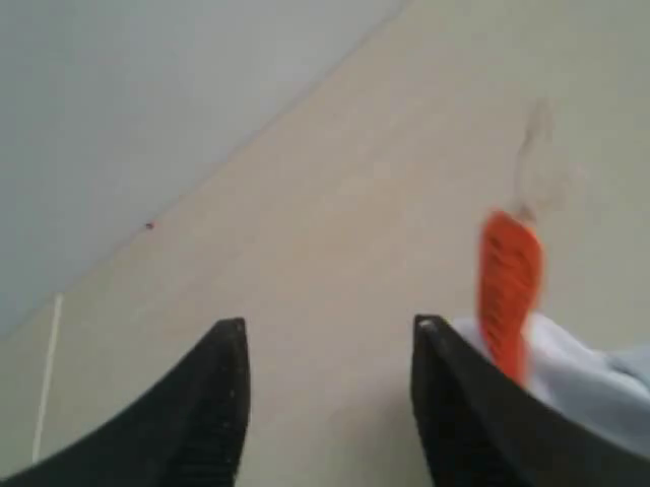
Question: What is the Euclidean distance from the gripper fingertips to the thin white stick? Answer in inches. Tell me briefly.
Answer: roughly 16.0 inches

